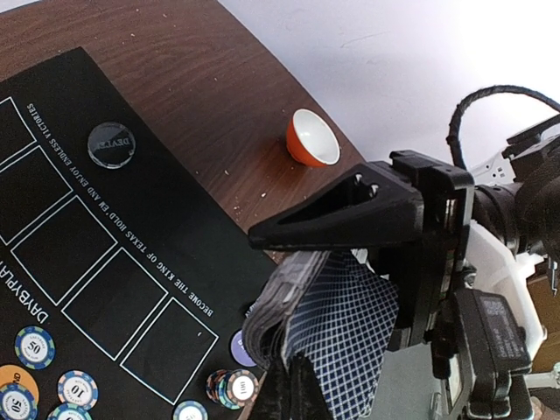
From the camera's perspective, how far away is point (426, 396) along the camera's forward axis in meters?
0.553

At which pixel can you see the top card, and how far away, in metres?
[341, 332], 0.116 metres

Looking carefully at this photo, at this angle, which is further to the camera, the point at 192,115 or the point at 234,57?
the point at 234,57

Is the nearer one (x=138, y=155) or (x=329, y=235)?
(x=329, y=235)

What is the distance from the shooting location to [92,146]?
28.2cm

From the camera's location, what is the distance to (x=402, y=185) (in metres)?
0.125

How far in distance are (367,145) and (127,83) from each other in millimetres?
618

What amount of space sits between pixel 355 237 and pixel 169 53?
0.479 metres

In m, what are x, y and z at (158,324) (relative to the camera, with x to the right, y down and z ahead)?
(-0.135, 0.110, 0.274)

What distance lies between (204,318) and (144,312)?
0.069 m

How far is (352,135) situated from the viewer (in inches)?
30.31

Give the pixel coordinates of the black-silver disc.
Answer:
(111, 143)

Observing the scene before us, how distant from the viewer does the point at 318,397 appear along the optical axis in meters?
0.066

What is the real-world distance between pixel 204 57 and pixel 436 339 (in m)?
0.558

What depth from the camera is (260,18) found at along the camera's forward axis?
64.4 centimetres

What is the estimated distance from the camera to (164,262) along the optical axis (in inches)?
11.94

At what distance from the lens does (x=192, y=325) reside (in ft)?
0.981

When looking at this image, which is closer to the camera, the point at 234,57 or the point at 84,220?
the point at 84,220

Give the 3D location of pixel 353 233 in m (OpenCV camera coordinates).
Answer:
(0.027, 0.006, 0.120)
